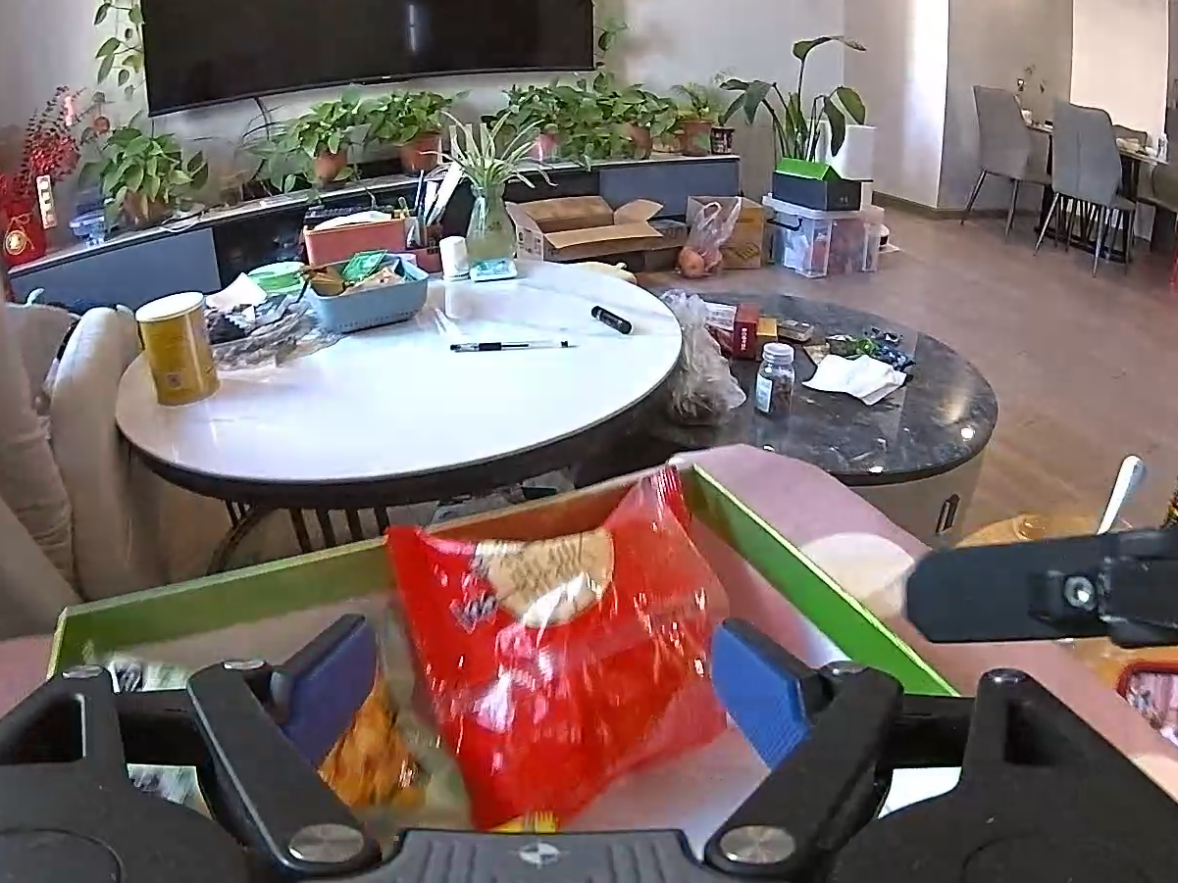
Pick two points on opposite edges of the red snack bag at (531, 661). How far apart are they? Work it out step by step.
Physical size ≈ 10.4 cm
Edges: (424, 685), (718, 621)
Size in pixels = sqrt((718 - 424)^2 + (685 - 621)^2) = 301 px
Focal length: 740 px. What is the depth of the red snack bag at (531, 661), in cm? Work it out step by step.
Distance from the camera = focal length * physical size / size in pixels = 740 * 10.4 / 301 = 25.6 cm
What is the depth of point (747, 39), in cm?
266.8
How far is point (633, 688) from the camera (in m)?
0.232
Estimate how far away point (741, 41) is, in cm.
266.1
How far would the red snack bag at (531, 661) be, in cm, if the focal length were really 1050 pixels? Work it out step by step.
Distance from the camera = focal length * physical size / size in pixels = 1050 * 10.4 / 301 = 36.3 cm
